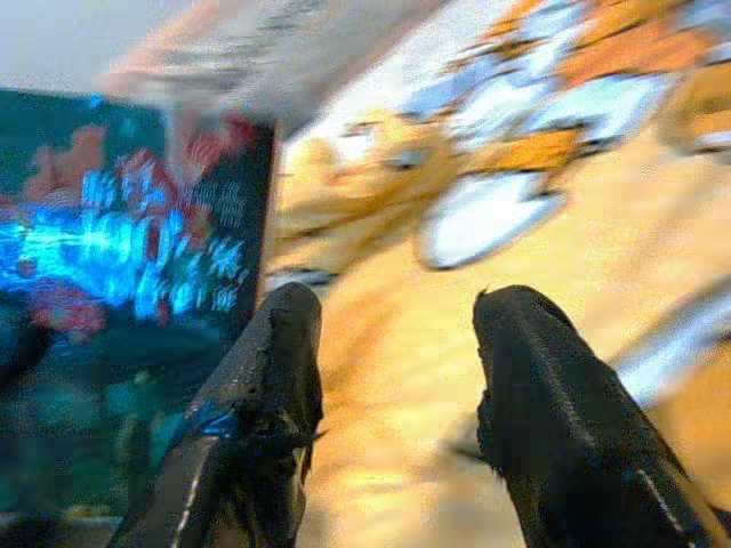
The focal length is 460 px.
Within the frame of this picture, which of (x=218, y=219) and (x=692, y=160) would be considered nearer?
(x=218, y=219)

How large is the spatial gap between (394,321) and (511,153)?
0.684 feet

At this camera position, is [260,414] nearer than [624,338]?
Yes

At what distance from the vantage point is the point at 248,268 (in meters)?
0.22

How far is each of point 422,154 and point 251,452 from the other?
16.54 inches

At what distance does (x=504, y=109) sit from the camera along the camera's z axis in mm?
541

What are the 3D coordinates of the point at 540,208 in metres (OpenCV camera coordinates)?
(0.138, -0.048, 0.365)

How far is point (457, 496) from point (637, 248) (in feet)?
0.57

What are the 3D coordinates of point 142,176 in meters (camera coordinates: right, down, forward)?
(-0.105, -0.044, 0.218)

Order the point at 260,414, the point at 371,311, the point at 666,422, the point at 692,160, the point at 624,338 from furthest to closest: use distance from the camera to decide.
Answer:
the point at 371,311 → the point at 692,160 → the point at 624,338 → the point at 666,422 → the point at 260,414

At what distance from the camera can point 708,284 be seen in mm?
224

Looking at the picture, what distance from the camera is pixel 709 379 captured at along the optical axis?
191 mm

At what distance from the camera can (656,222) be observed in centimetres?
27.7

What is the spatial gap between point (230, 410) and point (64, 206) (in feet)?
0.67

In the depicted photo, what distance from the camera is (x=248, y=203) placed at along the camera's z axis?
219mm

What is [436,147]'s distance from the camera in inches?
17.93

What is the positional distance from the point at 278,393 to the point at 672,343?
0.21 metres

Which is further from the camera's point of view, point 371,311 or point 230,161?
point 371,311

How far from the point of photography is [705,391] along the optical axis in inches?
7.42

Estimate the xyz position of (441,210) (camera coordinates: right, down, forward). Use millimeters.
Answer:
(76, -59, 465)

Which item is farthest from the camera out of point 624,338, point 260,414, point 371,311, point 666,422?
point 371,311

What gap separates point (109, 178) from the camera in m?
0.22

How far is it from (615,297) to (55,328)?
0.940ft
